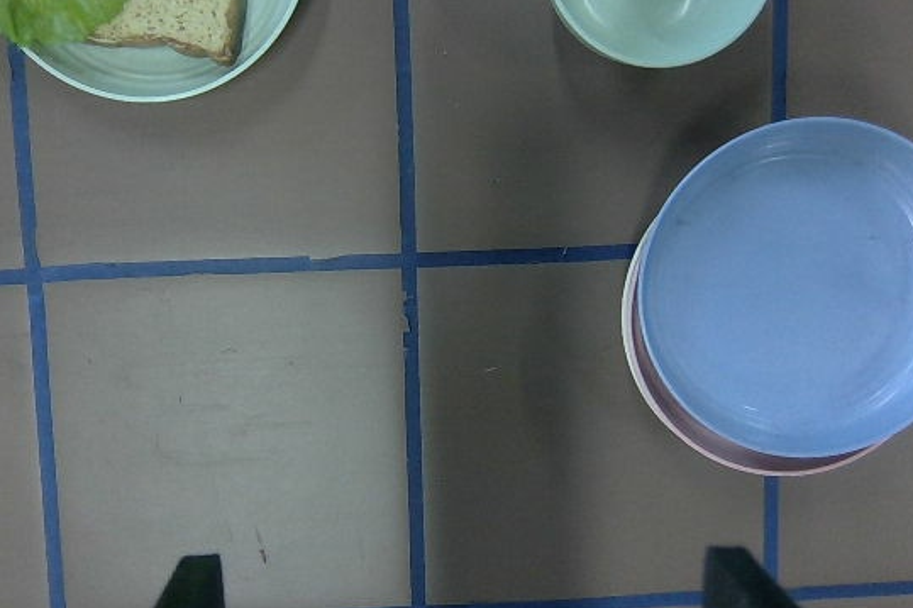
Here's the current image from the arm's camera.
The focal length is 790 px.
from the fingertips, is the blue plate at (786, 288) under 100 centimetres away Yes.
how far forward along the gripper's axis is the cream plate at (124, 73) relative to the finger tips 338 millimetres.
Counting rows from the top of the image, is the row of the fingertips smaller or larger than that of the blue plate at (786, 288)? Larger.
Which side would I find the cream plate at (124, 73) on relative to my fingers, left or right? Left.
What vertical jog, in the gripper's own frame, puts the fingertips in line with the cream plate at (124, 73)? Up 151 millimetres.
